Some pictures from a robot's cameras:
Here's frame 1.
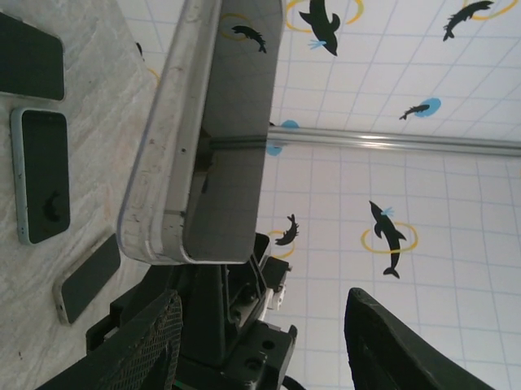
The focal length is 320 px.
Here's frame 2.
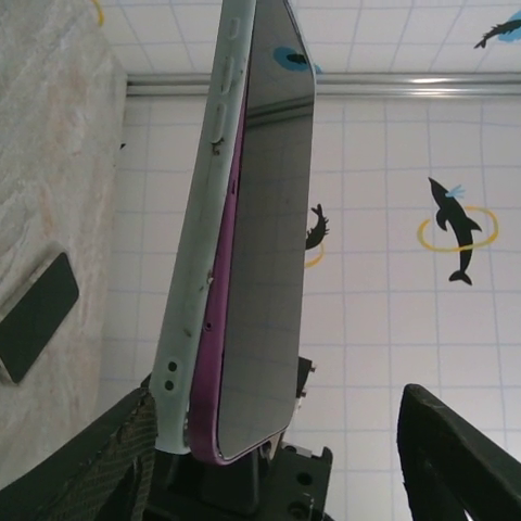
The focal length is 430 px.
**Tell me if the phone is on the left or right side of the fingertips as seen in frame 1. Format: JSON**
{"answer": "left"}

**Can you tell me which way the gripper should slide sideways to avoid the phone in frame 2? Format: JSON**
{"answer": "right"}

